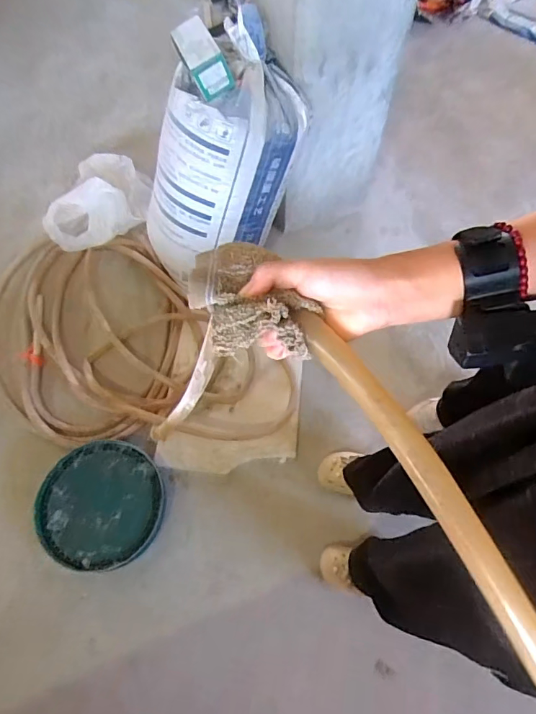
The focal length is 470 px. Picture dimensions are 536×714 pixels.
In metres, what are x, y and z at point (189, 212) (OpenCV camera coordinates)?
(-0.202, -0.373, 1.206)

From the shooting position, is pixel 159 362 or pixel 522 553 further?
pixel 159 362

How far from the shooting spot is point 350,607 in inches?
43.57

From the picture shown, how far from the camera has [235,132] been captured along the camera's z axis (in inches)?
41.44

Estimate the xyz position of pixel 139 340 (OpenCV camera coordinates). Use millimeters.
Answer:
(-380, -50, 1381)

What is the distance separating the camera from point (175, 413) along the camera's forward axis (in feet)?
2.380

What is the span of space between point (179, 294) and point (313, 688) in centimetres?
104.1

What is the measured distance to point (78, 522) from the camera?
1.104 m

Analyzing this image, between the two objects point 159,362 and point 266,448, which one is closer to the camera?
point 266,448

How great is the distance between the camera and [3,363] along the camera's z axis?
1.322m

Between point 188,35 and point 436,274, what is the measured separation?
38.35 inches

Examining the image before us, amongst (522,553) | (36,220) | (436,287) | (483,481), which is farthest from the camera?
(36,220)

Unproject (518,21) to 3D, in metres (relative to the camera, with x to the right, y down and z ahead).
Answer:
(1.094, -1.465, 2.042)

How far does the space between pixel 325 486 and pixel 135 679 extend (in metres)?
0.593

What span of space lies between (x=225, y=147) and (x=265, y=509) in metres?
0.883

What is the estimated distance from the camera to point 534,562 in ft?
1.257

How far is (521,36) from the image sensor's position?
79.96 inches

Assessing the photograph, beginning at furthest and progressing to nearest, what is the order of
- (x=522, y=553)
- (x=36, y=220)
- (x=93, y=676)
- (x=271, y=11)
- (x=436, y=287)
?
(x=36, y=220), (x=271, y=11), (x=93, y=676), (x=522, y=553), (x=436, y=287)

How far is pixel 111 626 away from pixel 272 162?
1132 millimetres

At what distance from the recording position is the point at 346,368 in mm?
326

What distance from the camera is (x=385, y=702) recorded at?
39.09 inches

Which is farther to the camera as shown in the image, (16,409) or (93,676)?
(16,409)

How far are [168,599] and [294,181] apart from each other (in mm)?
1227
